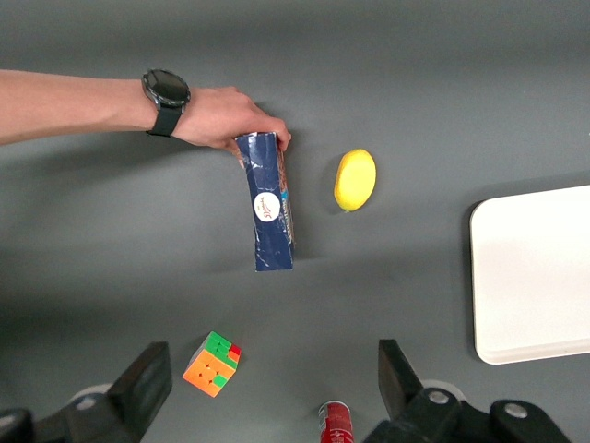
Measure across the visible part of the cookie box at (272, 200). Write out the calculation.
Real span ~ 4.6 cm
Endpoints: (252, 204), (288, 198)
Apparent span = sqrt((288 - 252)**2 + (204 - 198)**2) = 36 px
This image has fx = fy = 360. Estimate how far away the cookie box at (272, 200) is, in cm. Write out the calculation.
Depth = focal length * real span / apparent span = 360 * 4.6 / 36 = 46.0 cm
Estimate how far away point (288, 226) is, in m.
0.44
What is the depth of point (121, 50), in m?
0.49
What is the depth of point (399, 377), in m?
0.12
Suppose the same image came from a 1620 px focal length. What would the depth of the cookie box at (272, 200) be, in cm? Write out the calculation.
Depth = focal length * real span / apparent span = 1620 * 4.6 / 36 = 207.0 cm
